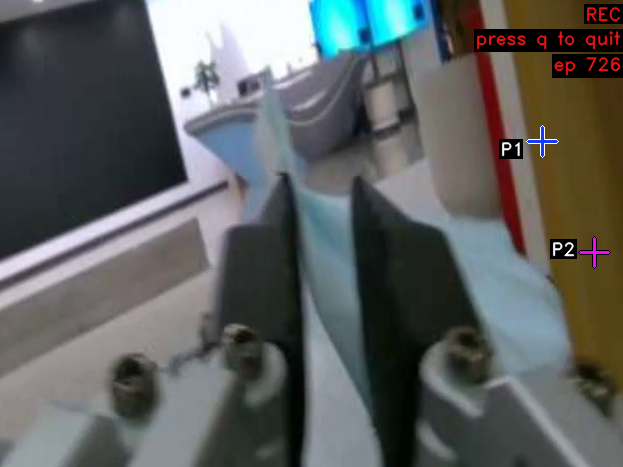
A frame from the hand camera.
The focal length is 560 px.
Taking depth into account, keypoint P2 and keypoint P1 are 10.1 cm apart.
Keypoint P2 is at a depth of 53.4 cm.
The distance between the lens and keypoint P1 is 50.0 cm.
